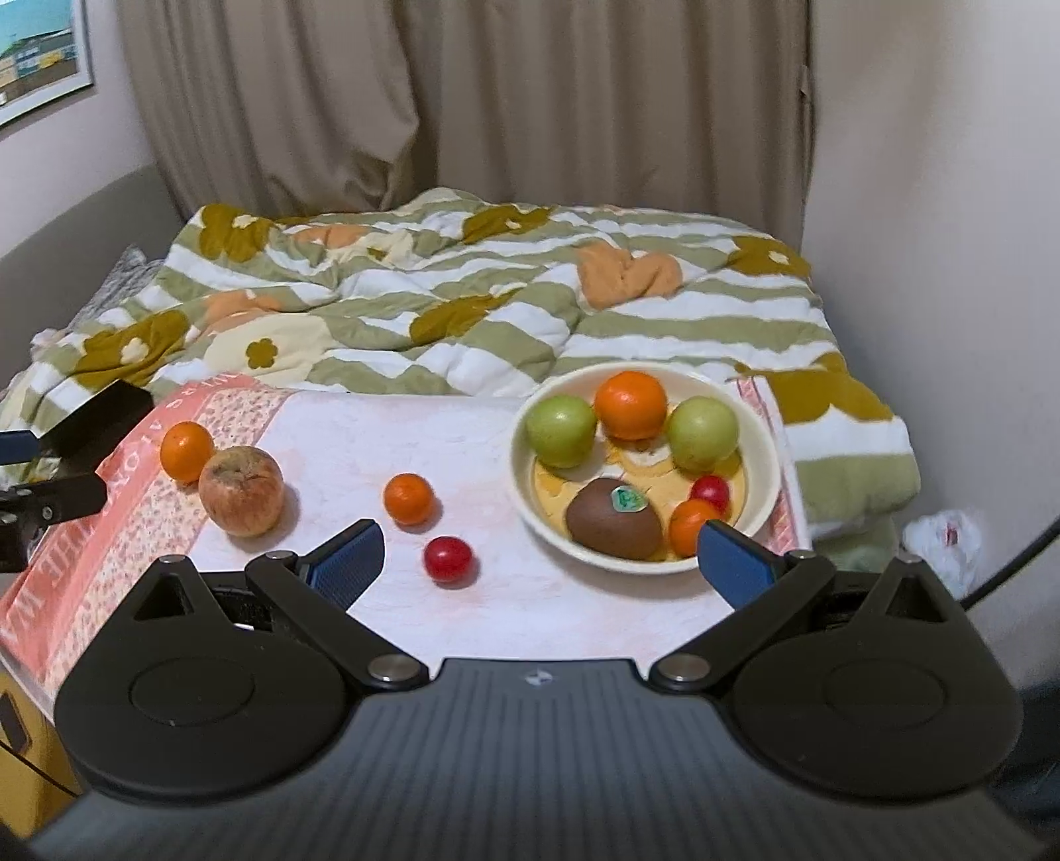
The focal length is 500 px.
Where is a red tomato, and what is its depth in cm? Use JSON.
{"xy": [449, 560], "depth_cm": 30.0}
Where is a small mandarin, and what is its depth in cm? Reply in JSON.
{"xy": [409, 499], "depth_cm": 33.3}
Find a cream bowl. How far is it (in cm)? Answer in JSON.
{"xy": [762, 494], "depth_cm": 31.3}
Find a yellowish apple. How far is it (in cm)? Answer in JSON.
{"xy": [240, 491], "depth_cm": 30.7}
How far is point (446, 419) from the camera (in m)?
0.430
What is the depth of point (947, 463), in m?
0.600
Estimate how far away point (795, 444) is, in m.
0.511
